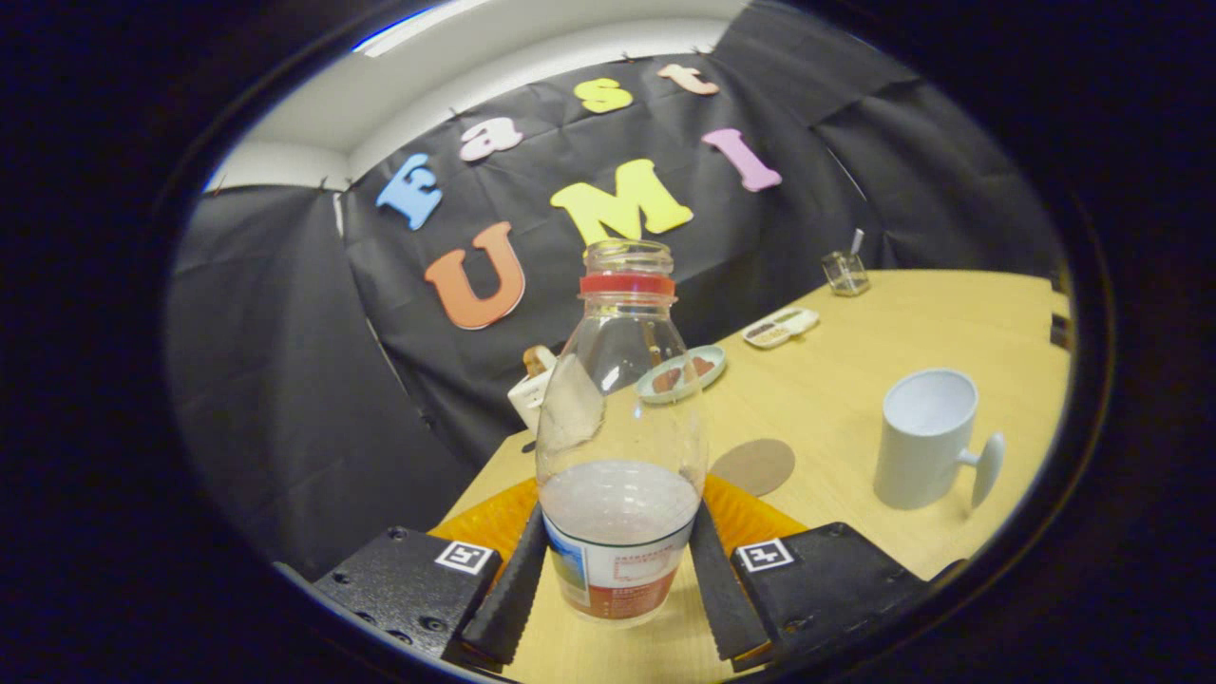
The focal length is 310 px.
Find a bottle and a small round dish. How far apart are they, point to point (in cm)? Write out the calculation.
Bottle: pixel (622, 452), depth ≈ 8.5 cm
Small round dish: pixel (711, 354), depth ≈ 61.0 cm
Difference in the image plane ≈ 19.2 cm
Depth difference = 61.0 - 8.5 = 52.5 cm
Total distance = √(difference in the image plane² + depth difference²) = √(19.2² + 52.5²) = 55.9 cm
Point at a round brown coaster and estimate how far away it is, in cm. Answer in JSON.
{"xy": [753, 466], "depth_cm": 27.7}
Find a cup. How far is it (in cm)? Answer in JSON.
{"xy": [842, 264], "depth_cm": 55.0}
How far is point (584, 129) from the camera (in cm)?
76.9
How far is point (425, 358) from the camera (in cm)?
82.1
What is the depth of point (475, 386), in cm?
84.4
